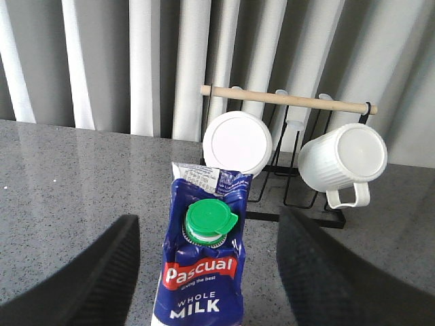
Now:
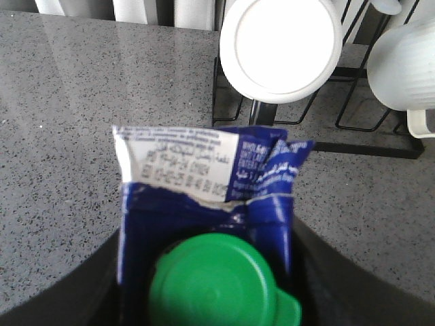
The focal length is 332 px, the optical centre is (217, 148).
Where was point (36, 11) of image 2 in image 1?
[74, 127]
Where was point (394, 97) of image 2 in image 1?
[313, 180]
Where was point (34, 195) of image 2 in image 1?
[71, 244]
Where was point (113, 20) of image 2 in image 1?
[128, 133]
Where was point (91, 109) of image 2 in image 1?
[112, 190]
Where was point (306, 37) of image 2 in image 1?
[252, 141]
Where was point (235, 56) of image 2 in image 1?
[212, 151]
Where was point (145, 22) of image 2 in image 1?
[151, 135]
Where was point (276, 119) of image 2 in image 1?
hidden
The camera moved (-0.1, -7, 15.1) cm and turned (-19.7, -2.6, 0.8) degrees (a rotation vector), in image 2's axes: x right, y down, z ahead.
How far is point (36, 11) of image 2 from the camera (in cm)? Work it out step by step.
Same point in image 1: (74, 127)
Lens distortion: small
With the camera's turn undone = (74, 127) rotated by (19.7, 2.6, -0.8) degrees = (79, 9)
Shift in x = 79 - 36 = 43 px
Pixels from centre = 79 - 217 = -138 px
Depth = (focal length * move right - pixels from centre * move ahead) / shift = (332 * (-0.1) - (-138) * 15.1) / 43 = (-33.2 - (-2083.8)) / 43 = 2050.6 / 43 = 47.7 cm
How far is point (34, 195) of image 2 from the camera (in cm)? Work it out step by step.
Same point in image 1: (71, 244)
Lens distortion: small
With the camera's turn undone = (71, 244) rotated by (19.7, 2.6, -0.8) degrees = (94, 128)
Shift in y = 128 - 195 = -67 px
Pixels from centre = 128 - 148 = -20 px
Depth = (focal length * move down - pixels from centre * move ahead) / shift = (332 * (-7) - (-20) * 15.1) / (-67) = (-2324 - (-302)) / (-67) = -2022 / (-67) = 30.2 cm
